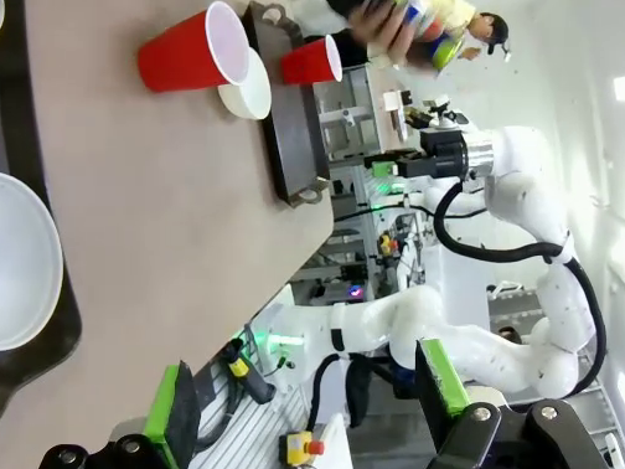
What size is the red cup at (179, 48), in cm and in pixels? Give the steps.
Real size ~ 13.3 cm
Opposite edges: (137, 54), (247, 40)
Size in the image = sqrt((247 - 137)**2 + (54 - 40)**2) = 111 px
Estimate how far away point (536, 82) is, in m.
4.13
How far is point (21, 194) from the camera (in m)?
0.29
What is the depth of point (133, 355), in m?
0.45
